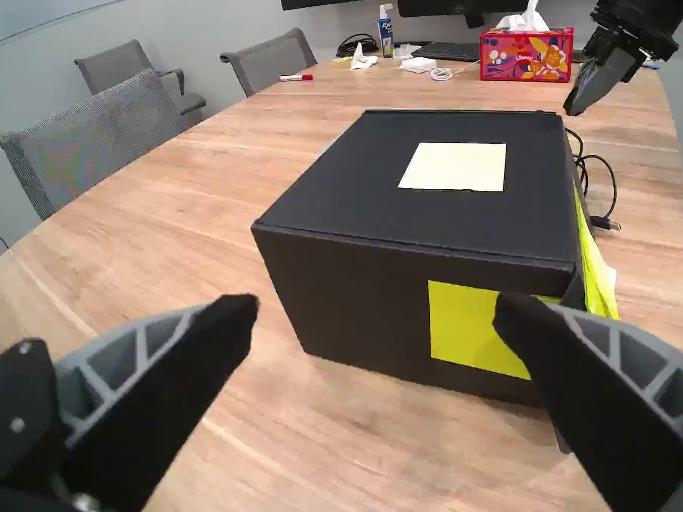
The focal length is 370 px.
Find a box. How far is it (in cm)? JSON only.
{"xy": [511, 56], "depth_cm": 90.6}
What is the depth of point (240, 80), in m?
1.196
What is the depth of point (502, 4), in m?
1.150
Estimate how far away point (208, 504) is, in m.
0.233
